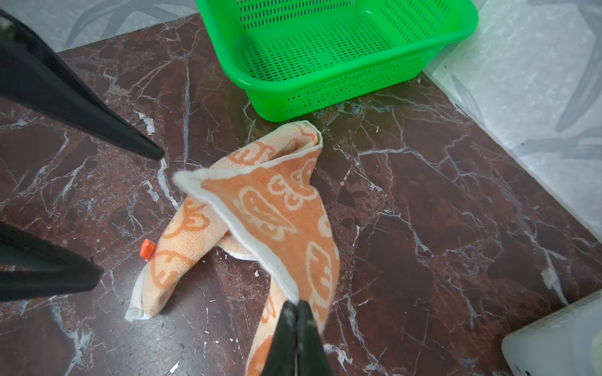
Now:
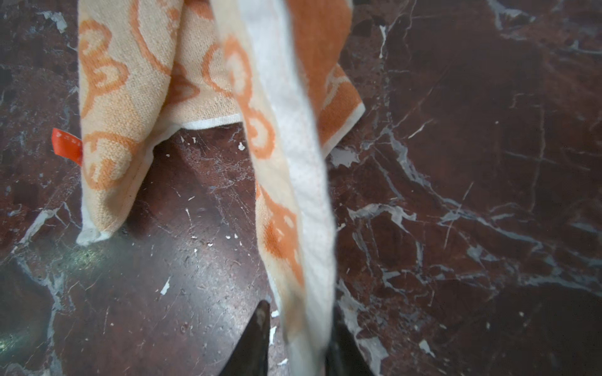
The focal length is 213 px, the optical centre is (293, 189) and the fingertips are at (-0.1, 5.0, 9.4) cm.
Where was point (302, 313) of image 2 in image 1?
out of view
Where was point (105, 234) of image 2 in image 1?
[147, 316]
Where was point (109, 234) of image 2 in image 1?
[150, 317]
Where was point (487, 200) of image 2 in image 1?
[392, 362]
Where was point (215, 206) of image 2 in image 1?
[228, 312]
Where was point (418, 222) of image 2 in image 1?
[352, 365]
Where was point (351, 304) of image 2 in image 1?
out of view
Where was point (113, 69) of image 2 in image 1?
[201, 220]
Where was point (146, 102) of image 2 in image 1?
[211, 241]
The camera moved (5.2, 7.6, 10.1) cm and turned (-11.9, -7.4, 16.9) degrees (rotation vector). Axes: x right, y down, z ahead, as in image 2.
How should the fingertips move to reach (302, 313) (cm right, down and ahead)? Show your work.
Match in image 1: out of view, so can't triangulate
Estimated depth ≈ 8.6 cm
Right of the camera ≈ 0.4 cm
Down from the camera ≈ 4.7 cm
Offset = (right, down, depth) - fingertips = (0.4, 4.7, 8.6) - (-0.1, 5.0, 9.4) = (0.5, -0.3, -0.8) cm
Between the fingers? yes
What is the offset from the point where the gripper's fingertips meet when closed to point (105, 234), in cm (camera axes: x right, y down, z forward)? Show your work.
Match in image 1: (147, 316)
Lens distortion: small
With the camera's turn undone = (147, 316) rotated by (11.9, 7.4, -16.9) degrees = (226, 283)
Disparity in x = 226 - 105 = 121 px
Pixels from centre = 226 - 293 = -67 px
Depth = (focal length × move right - pixels from centre × move ahead) / disparity = (213 × 5.2 - (-67) × 10.1) / 121 = (1107.6 - (-676.7)) / 121 = 1784.3 / 121 = 14.7 cm
Right of the camera ≈ -13.0 cm
Down from the camera ≈ 2.9 cm
Offset = (right, down, depth) - fingertips = (-13.0, 2.9, 14.7) - (-0.1, 5.0, 9.4) = (-12.9, -2.1, 5.3) cm
Between the fingers? no
